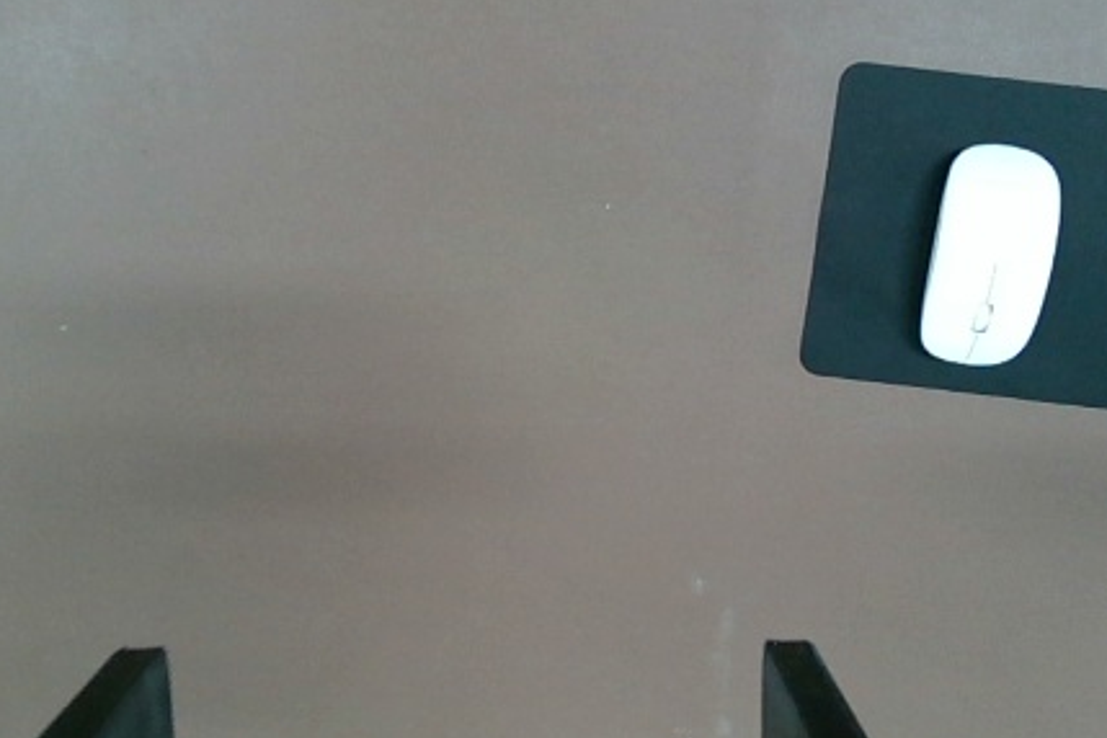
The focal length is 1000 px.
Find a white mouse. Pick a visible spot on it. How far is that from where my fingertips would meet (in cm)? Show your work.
Where the fingertips would meet: pixel (471, 662), depth ≈ 16.4 cm
White mouse: pixel (999, 210), depth ≈ 49.0 cm
Forward = object depth − fingertip depth = 49.0 − 16.4 = 32.6 cm
Right of the fingertips ≈ 23.9 cm
Down from the fingertips ≈ -9.9 cm
Distance = √(forward² + right² + down²) = √(32.6² + 23.9² + (-9.9)²) = 41.6 cm
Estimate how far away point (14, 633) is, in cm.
57.9
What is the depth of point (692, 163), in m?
0.517
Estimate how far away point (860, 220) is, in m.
0.516
